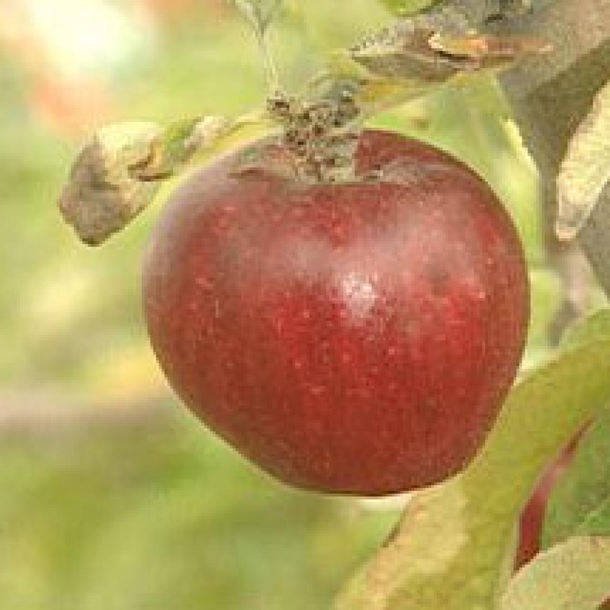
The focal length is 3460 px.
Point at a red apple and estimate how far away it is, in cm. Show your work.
Location: (341, 316)
Edges: (143, 286), (522, 341)
Apparent size = √((522 − 143)² + (341 − 286)²) = 383 px
True size ≈ 7.1 cm
Depth = focal length × true size ÷ apparent size = 3460 × 7.1 ÷ 383 = 64.1 cm
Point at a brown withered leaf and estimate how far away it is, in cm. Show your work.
Location: (128, 172)
Edges: (64, 218), (220, 117)
Apparent size = √((220 − 64)² + (218 − 117)²) = 186 px
True size ≈ 3.4 cm
Depth = focal length × true size ÷ apparent size = 3460 × 3.4 ÷ 186 = 63.2 cm
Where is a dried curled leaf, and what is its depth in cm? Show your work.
Location: (438, 47)
Edges: (350, 51), (548, 45)
Apparent size = √((548 − 350)² + (51 − 45)²) = 198 px
True size ≈ 3.5 cm
Depth = focal length × true size ÷ apparent size = 3460 × 3.5 ÷ 198 = 61.2 cm
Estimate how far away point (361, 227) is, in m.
0.64
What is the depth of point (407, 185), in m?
0.65
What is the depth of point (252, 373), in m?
0.64
